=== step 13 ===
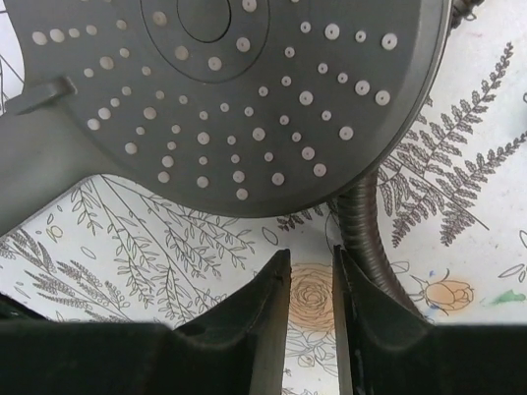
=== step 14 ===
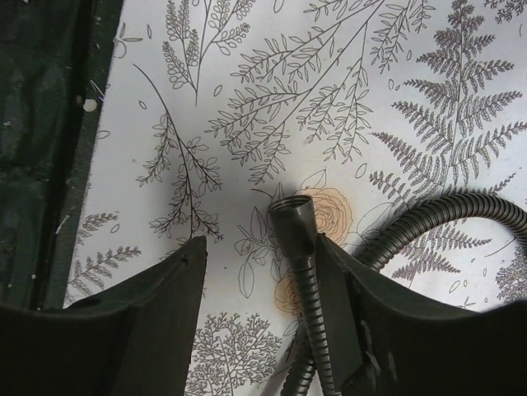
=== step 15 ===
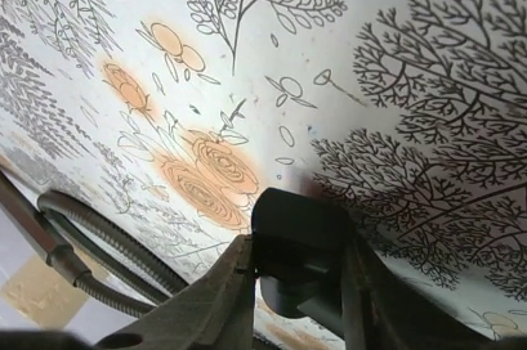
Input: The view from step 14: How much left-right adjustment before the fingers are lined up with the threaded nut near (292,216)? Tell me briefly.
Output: Something like 0.6 inches to the right.
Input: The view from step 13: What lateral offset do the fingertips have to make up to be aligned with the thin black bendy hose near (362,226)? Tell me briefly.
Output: My estimate is 0.7 inches to the right.
